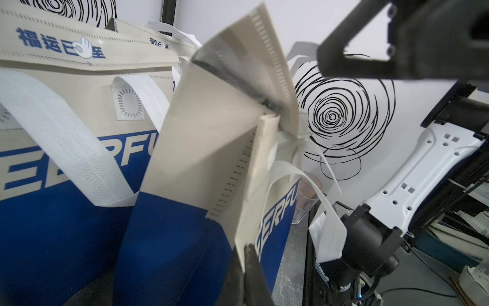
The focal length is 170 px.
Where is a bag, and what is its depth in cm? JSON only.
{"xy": [75, 94], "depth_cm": 14.1}
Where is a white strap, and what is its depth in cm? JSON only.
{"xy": [43, 113], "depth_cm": 10.2}
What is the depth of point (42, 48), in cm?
12.0
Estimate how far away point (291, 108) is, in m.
0.087
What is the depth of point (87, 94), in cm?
14.8
